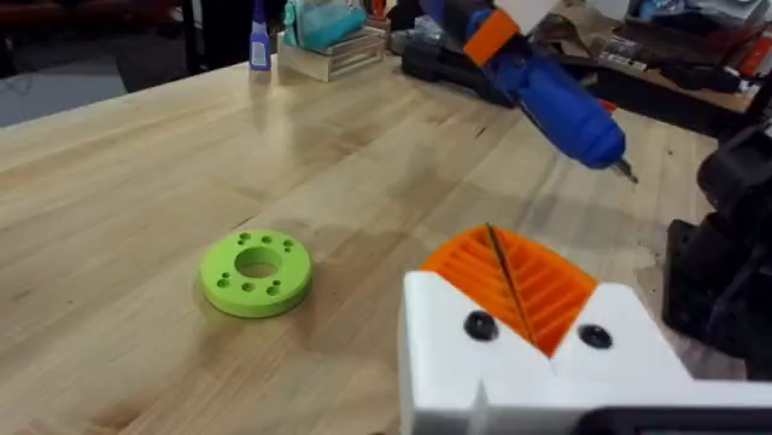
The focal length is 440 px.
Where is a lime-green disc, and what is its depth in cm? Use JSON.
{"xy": [256, 266], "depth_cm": 38.3}
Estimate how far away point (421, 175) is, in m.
0.555
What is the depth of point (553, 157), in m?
0.651
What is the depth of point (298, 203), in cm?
47.1
